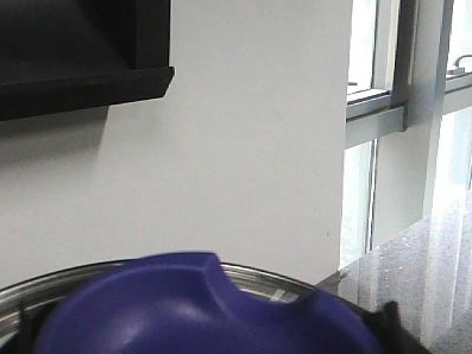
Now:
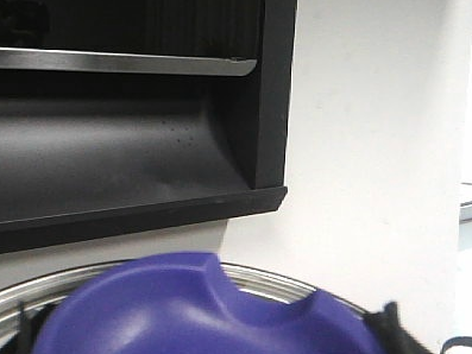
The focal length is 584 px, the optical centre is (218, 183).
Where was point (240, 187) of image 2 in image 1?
[118, 66]
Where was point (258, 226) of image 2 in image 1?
[143, 115]
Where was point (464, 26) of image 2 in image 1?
out of view
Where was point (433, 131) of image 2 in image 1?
[321, 14]
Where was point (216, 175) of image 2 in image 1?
[88, 51]
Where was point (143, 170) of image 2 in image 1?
out of view
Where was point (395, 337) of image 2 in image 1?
on the gripper
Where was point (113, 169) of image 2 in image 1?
out of view
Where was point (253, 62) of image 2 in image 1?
out of view
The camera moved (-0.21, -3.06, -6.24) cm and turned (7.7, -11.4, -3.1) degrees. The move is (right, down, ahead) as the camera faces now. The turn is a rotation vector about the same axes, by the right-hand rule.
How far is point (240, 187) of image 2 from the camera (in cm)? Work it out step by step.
In image 1: (118, 66)
Lens distortion: small
Without the rotation = (118, 66) rotated by (-7.7, 11.4, 3.1) degrees = (240, 145)
Disparity in y = 145 - 187 = -42 px
Pixels from centre = 145 - 183 = -38 px
Depth = (focal length * move down - pixels from centre * move ahead) / disparity = (584 * (-3.06) - (-38) * (-6.24)) / (-42) = (-1787.04 - 237.12) / (-42) = -2024.16 / (-42) = 48.2 cm
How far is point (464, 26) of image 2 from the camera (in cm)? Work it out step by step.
In image 1: out of view, so can't triangulate
Depth by eye ≈ 74.3 cm
